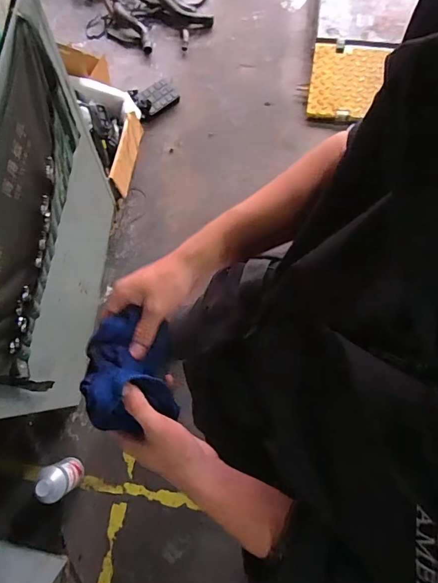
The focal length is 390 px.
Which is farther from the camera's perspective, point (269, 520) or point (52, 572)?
point (52, 572)

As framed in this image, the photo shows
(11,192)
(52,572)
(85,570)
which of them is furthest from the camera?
(85,570)

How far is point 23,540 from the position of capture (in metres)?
1.189

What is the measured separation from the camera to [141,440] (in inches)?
15.79

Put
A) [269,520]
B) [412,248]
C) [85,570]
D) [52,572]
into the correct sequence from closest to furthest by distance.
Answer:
1. [412,248]
2. [269,520]
3. [52,572]
4. [85,570]

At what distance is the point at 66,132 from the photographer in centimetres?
77.1

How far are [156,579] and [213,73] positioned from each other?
1967 mm

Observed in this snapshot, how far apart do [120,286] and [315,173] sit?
0.805ft

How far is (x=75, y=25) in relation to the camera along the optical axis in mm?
1751

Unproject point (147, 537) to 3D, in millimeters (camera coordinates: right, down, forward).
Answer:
(-248, 828, 1330)

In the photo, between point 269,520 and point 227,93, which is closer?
point 269,520

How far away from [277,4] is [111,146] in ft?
3.847

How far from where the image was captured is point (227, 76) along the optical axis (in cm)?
174.2

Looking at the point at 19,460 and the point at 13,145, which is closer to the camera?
the point at 13,145

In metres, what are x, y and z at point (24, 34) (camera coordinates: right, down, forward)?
(-0.307, -0.407, 0.579)

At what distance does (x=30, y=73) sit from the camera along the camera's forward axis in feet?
1.965

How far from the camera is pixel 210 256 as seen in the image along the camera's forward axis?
0.439 meters

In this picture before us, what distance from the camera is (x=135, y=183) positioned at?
1559 millimetres

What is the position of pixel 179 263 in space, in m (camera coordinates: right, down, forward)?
(-0.046, -0.032, 0.435)

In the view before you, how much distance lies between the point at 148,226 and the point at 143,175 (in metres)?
0.213

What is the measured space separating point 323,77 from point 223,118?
450 mm

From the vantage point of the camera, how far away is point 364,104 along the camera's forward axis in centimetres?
170.6

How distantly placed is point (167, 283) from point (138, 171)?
126.5 centimetres
